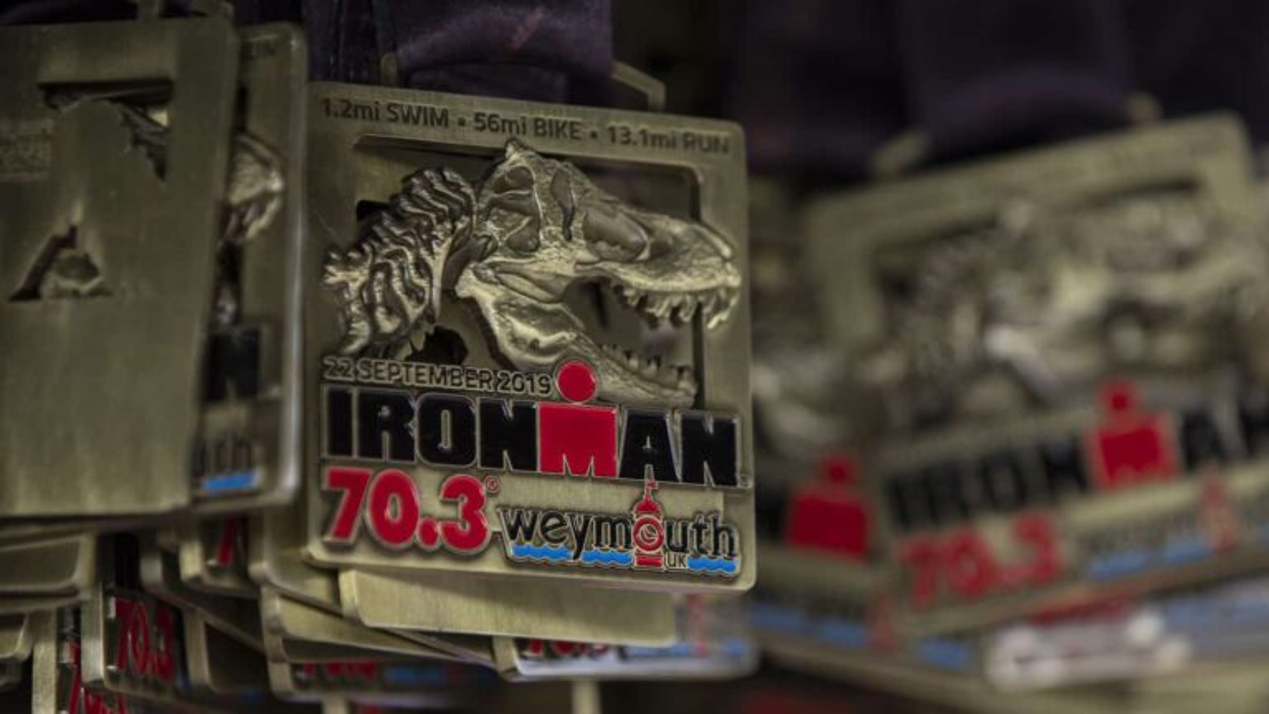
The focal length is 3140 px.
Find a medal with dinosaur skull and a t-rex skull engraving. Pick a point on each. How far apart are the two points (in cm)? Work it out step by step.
Medal with dinosaur skull: pixel (529, 342), depth ≈ 53.5 cm
T-rex skull engraving: pixel (532, 270), depth ≈ 54.0 cm
Difference across the image ≈ 1.3 cm
Depth difference = 54.0 - 53.5 = 0.5 cm
Total distance = √(difference across the image² + depth difference²) = √(1.3² + 0.5²) = 1.4 cm
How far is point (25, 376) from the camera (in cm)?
50.0
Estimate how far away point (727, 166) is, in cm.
55.9
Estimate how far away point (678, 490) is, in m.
0.538
